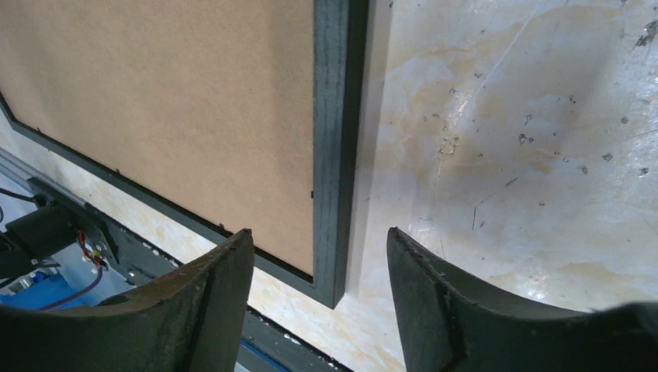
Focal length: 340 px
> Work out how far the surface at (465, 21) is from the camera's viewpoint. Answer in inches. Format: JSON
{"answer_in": 4.3}
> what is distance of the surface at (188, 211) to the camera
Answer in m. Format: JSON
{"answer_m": 0.262}
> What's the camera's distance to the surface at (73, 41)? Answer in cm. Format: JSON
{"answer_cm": 22.7}
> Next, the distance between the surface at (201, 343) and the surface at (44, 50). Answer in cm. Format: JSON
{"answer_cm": 29.3}
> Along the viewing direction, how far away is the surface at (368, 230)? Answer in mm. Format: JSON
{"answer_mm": 178}
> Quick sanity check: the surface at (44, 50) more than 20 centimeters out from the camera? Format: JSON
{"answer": true}
